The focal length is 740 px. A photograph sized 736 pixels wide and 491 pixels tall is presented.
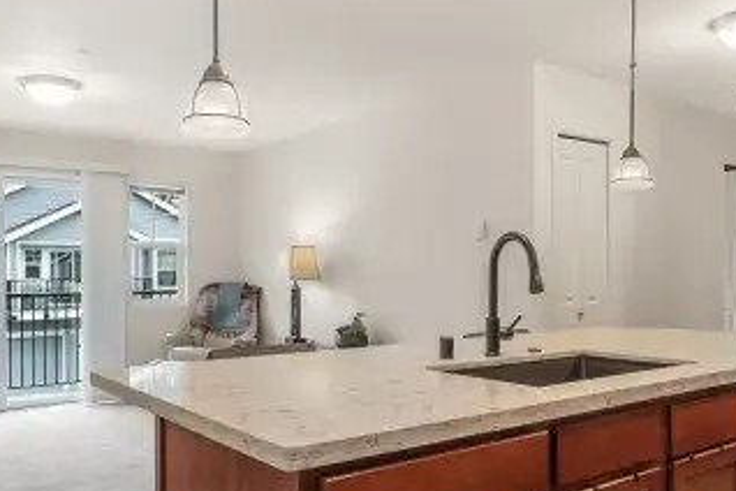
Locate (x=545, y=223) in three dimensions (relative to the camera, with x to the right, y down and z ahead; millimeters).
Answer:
(1066, -127, 4528)

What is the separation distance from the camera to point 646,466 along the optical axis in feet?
5.90

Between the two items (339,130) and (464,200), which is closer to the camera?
(464,200)

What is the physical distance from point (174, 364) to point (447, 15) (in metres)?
2.38

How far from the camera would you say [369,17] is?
3.71 metres

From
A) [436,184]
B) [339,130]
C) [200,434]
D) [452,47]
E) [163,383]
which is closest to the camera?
[200,434]

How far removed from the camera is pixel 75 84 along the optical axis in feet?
15.4

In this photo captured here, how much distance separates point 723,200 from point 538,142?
2271mm

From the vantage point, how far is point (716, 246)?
19.1ft

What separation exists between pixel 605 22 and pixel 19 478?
161 inches

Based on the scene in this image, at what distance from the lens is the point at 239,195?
753cm

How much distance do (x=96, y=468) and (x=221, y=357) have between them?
249 centimetres

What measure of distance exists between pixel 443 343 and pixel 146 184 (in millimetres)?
5304

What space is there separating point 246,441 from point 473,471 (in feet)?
1.51

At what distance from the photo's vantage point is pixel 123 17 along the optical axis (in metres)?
3.62

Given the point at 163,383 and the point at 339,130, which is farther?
the point at 339,130

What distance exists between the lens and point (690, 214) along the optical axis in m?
5.58

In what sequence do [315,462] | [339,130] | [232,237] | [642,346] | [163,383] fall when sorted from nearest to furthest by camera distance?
[315,462]
[163,383]
[642,346]
[339,130]
[232,237]

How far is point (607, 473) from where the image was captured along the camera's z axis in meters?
1.69

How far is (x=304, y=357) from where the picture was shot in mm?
2307

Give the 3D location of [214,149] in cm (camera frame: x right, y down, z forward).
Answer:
(-154, -94, 733)

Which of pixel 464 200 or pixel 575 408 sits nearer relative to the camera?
pixel 575 408

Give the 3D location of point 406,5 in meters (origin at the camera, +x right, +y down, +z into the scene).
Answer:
(0.17, -1.13, 3.55)
